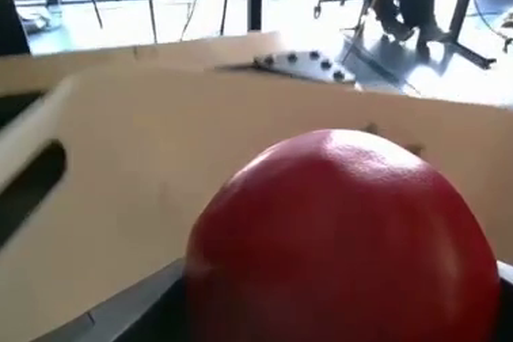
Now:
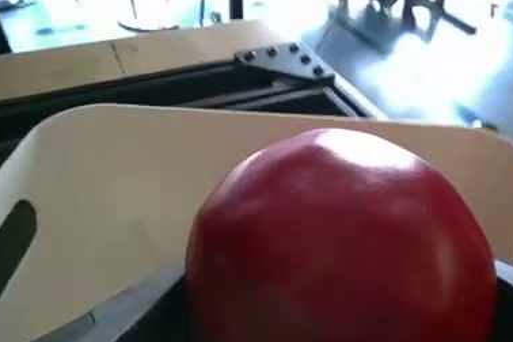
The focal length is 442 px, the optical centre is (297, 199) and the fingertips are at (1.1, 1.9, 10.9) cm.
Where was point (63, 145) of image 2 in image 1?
[94, 101]
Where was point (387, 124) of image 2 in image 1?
[411, 100]
